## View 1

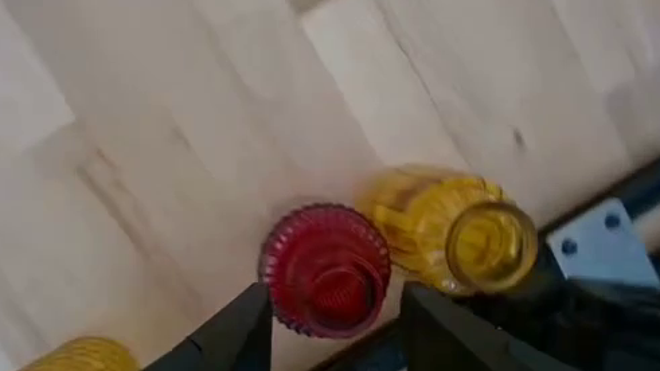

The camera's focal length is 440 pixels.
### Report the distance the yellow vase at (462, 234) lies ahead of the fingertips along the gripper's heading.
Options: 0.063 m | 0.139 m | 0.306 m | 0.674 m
0.063 m

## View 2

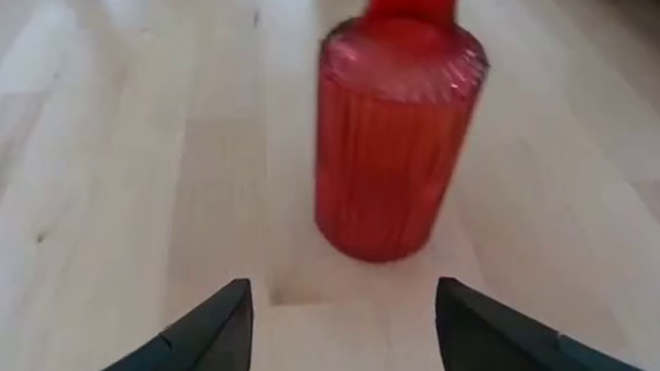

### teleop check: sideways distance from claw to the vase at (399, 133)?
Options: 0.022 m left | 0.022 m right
0.022 m right

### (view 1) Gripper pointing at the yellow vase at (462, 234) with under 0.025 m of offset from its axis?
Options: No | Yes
No

